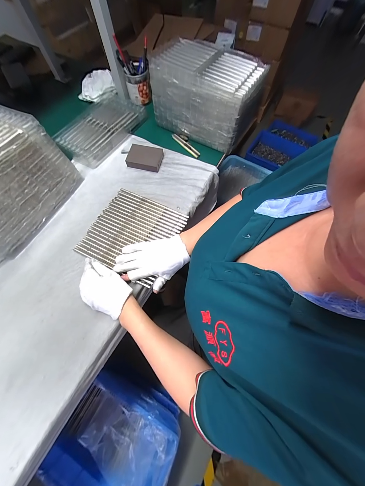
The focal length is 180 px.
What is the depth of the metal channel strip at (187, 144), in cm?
57.3
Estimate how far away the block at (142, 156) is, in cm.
54.3
